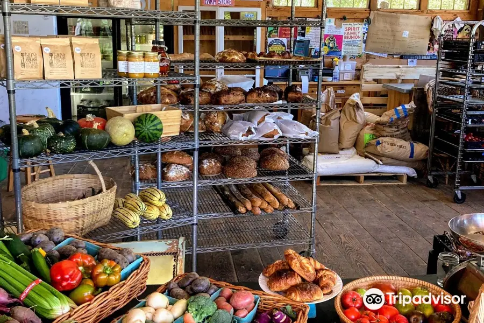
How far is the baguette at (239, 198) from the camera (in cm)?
366.4
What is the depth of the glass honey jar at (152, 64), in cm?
275.0
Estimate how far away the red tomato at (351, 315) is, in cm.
177.5
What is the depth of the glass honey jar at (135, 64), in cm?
270.3
